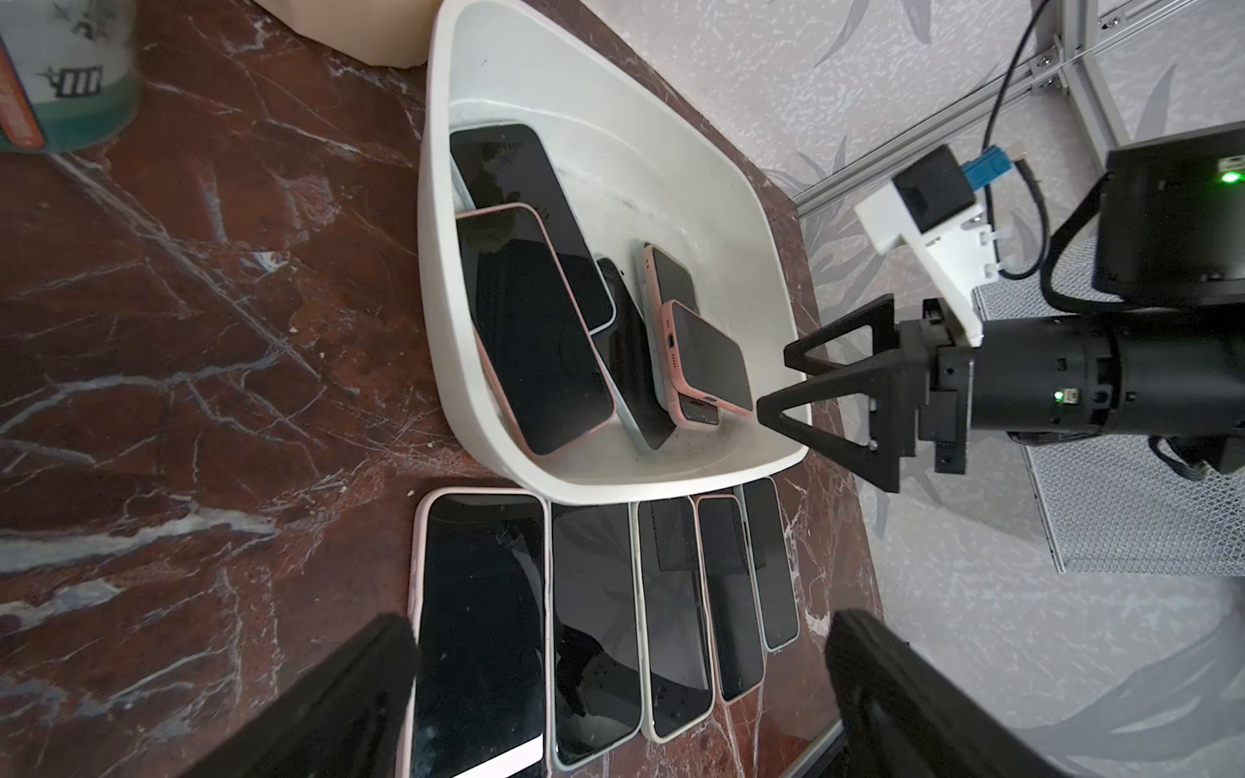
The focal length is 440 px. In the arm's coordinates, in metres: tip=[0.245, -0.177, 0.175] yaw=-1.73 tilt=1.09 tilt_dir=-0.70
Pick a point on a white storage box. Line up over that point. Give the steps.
White storage box: at (650, 185)
Spot straight below the gripper: (374, 606)
Gap right in the picture ≈ 0.169 m
Gap up in the picture ≈ 0.340 m
Picture right, in the arm's axes = (cos(yaw), sin(yaw)) = (cos(-1.73), sin(-1.73)) = (-0.159, -0.987)
Picture up, in the arm's axes = (-sin(yaw), cos(yaw)) = (0.987, -0.159)
Move = gap right · picture right + gap up · picture up = 0.169 · (-0.159, -0.987) + 0.340 · (0.987, -0.159) = (0.309, -0.221) m
New position = tip + move = (0.245, -0.177) + (0.309, -0.221) = (0.554, -0.398) m
Length of the move = √(0.309² + (-0.221)²) = 0.380 m
Lined up before the move (within 0.02 m)? 0.380 ≥ 0.02, so no
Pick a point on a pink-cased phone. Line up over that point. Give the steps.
Pink-cased phone: at (668, 344)
Spot straight below the gripper: (374, 606)
Gap right in the picture ≈ 0.165 m
Gap up in the picture ≈ 0.170 m
Picture right, in the arm's axes = (cos(yaw), sin(yaw)) = (cos(-1.73), sin(-1.73)) = (-0.159, -0.987)
Picture up, in the arm's axes = (-sin(yaw), cos(yaw)) = (0.987, -0.159)
Move = gap right · picture right + gap up · picture up = 0.165 · (-0.159, -0.987) + 0.170 · (0.987, -0.159) = (0.142, -0.190) m
New position = tip + move = (0.245, -0.177) + (0.142, -0.190) = (0.387, -0.367) m
Length of the move = √(0.142² + (-0.190)²) = 0.237 m
Lined up before the move (within 0.02 m)? 0.237 ≥ 0.02, so no
